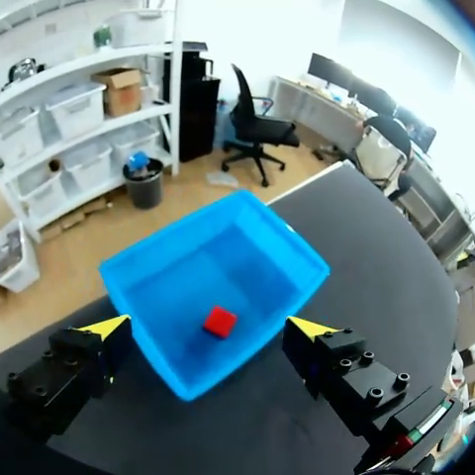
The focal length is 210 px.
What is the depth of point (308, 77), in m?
1.917
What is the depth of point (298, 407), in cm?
19.1
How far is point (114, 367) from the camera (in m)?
0.079
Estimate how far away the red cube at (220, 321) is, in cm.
23.8
